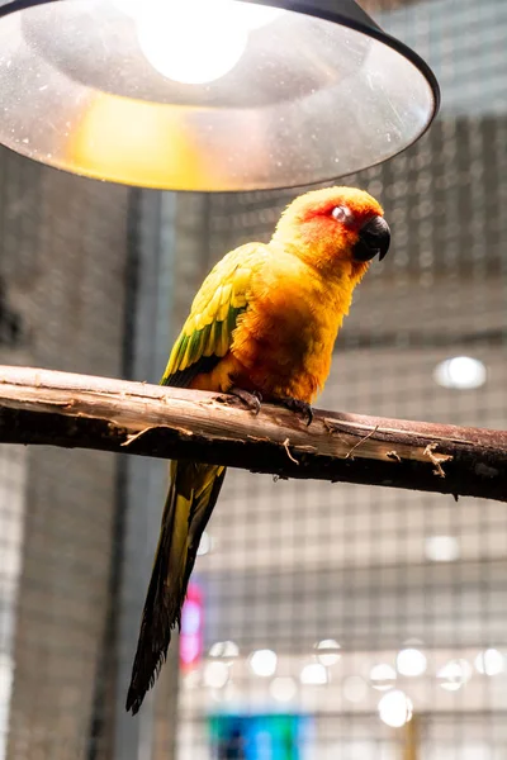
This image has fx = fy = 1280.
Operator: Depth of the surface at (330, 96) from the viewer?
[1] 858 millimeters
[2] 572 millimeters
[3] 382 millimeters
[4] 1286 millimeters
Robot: 2
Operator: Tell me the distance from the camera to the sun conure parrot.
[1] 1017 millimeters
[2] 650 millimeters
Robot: 2
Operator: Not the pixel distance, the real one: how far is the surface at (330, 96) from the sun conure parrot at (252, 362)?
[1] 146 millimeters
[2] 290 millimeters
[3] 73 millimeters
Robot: 1
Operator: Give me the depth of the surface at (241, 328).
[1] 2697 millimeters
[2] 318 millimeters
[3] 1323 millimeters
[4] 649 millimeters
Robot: 4
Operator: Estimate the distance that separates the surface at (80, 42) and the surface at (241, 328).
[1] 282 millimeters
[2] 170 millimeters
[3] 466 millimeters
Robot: 2
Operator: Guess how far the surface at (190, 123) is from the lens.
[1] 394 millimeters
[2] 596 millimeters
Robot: 2
